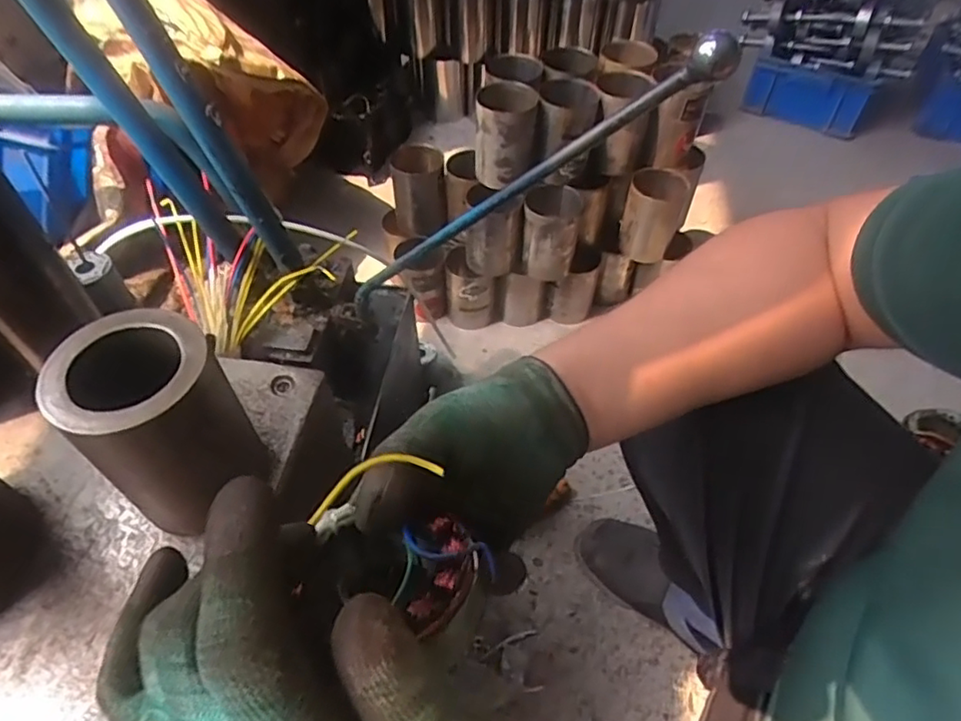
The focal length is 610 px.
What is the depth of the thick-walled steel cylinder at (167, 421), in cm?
38.6
